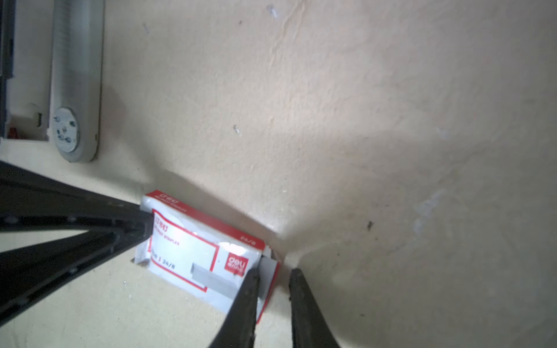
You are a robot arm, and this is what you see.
(1) Does the extended centerline of the gripper come within 20 mm of the red-and-white box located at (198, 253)? Format: JSON
Solution: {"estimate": false}
(2) What's the z-distance of the red-and-white box from the camera (mm)? A rough figure will do. Format: JSON
Solution: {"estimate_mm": 100}
